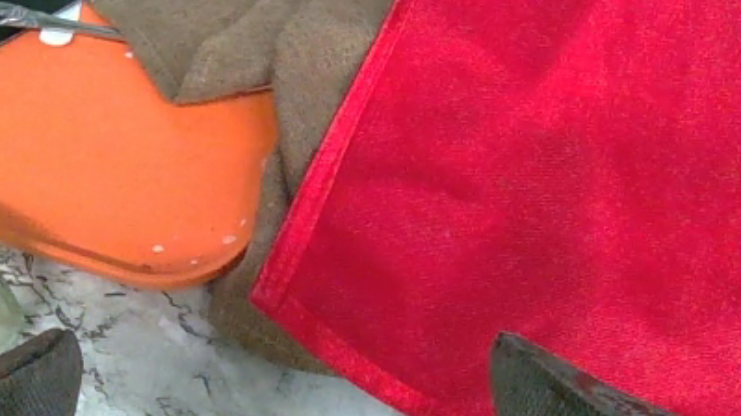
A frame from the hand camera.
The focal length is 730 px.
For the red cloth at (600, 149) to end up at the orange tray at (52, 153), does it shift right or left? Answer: left
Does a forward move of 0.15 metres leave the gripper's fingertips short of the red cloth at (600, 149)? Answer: No.
